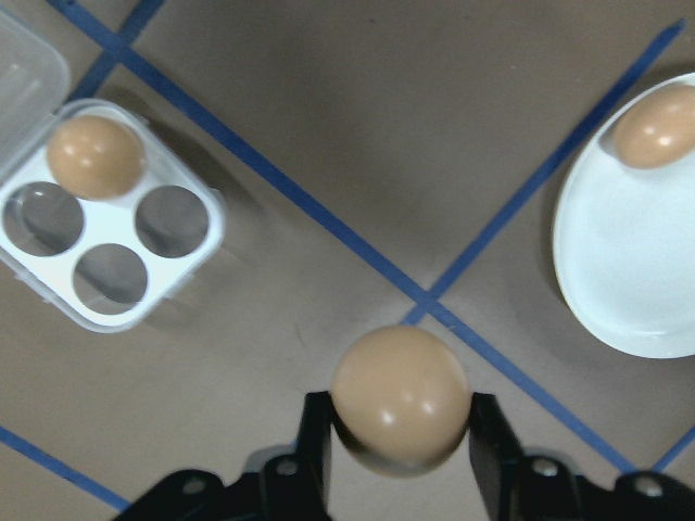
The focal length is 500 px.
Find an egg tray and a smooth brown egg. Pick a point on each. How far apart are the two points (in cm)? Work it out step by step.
Egg tray: at (102, 259), depth ≈ 28.3 cm
Smooth brown egg: at (399, 390), depth ≈ 13.2 cm
Offset across the image ≈ 15.7 cm
Depth offset = 28.3 - 13.2 = 15.1 cm
Total distance = sqrt(offset across the image^2 + depth offset^2) = sqrt(15.7^2 + 15.1^2) = 21.8 cm
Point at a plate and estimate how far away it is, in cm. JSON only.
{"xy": [623, 227], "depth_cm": 32.6}
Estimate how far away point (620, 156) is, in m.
0.30
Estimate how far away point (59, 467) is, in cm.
32.9
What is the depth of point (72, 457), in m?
0.33
